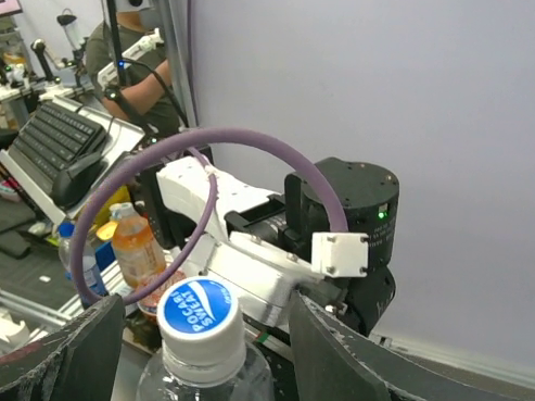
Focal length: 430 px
> What's the distance between the white cap at [199, 312] and the orange bottle at [138, 252], in inches? Leave out the unit.
30.8
> Which one is more in the foreground, the white cap at [199, 312] or the orange bottle?
white cap
> teleop here, will the white cap at [199, 312] fit between the pads at 0.61 inches open? True or false?
false
